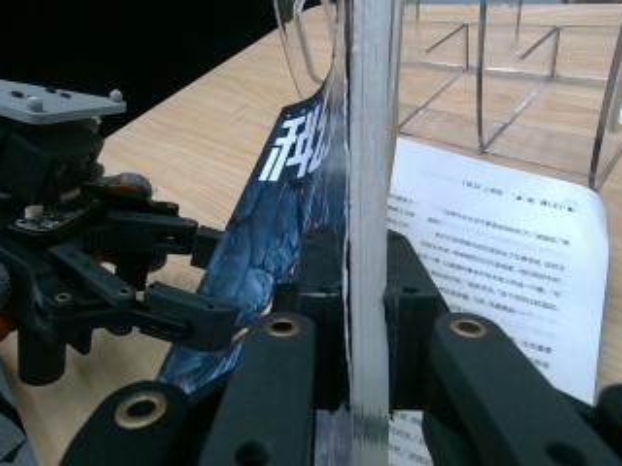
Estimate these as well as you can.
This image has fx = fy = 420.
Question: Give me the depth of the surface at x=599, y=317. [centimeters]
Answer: I'd say 19.2 centimeters.

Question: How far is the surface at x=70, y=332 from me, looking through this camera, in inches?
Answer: Estimated at 6.7 inches.

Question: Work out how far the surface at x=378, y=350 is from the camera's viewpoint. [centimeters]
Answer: Maybe 7.6 centimeters.

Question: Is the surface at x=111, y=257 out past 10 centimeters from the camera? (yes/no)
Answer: yes

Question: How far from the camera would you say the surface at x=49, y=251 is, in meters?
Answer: Approximately 0.186 meters.

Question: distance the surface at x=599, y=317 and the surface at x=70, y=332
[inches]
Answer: It comes to 9.1 inches.

